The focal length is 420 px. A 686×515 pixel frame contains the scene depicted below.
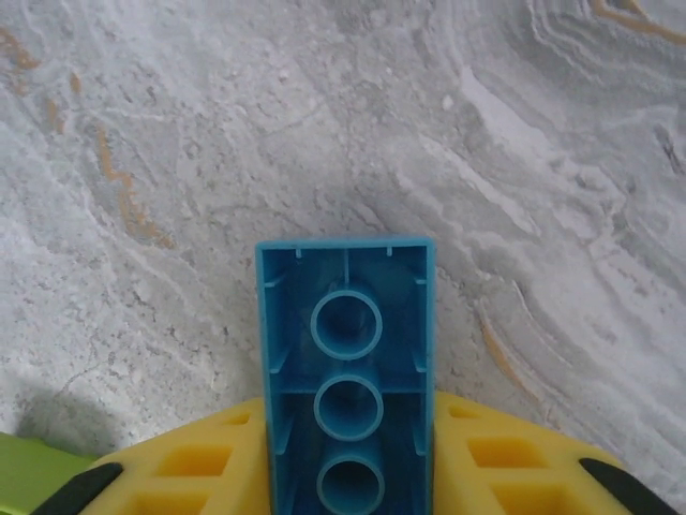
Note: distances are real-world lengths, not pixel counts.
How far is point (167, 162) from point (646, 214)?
110 mm

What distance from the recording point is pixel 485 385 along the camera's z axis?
0.322 feet

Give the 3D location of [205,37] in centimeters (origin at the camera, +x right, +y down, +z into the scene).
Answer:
(-3.2, -5.1, 9.6)

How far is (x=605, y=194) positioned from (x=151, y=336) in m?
0.112

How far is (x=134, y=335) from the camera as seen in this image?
105 millimetres

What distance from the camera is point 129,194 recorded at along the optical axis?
10.2cm

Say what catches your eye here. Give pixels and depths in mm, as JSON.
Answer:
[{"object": "blue oblong brick", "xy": [345, 323], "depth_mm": 91}, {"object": "grey marbled table", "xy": [214, 130], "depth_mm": 98}]

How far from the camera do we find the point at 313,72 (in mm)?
95

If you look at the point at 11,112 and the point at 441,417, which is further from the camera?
the point at 11,112

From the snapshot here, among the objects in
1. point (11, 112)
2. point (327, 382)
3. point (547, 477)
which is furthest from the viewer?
point (11, 112)

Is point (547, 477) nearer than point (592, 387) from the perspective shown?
Yes

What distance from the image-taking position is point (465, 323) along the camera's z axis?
0.319ft

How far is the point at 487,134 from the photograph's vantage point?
0.304 feet

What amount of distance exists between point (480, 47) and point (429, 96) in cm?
1.5

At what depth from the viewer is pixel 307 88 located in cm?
9.5

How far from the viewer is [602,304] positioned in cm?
9.4

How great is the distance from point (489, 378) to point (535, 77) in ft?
0.224

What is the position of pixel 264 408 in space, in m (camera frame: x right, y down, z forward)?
(-0.016, 0.029, 0.082)
